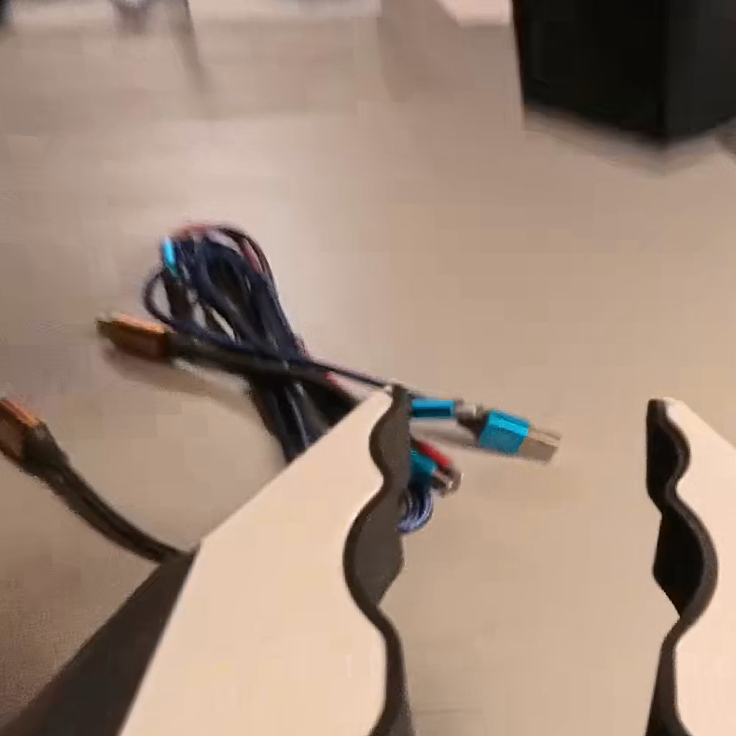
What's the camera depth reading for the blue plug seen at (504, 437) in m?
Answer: 0.251 meters
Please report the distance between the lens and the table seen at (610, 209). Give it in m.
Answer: 0.395 meters
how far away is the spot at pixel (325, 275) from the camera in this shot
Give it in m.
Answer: 0.349 meters
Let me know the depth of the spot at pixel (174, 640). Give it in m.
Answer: 0.085 meters
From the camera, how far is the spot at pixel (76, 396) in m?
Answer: 0.291 meters
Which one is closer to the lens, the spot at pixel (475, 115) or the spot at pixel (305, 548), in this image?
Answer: the spot at pixel (305, 548)
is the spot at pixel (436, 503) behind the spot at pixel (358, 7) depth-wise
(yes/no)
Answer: no
